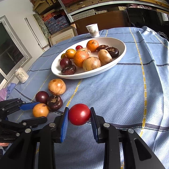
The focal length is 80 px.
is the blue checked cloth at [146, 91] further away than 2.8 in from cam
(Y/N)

Y

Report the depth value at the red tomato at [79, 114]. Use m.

0.101 m

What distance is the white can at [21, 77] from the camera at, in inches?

14.1 in

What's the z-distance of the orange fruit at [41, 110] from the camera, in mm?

156 mm

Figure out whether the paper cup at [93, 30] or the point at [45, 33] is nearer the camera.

the paper cup at [93, 30]

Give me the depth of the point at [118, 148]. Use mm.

45 mm

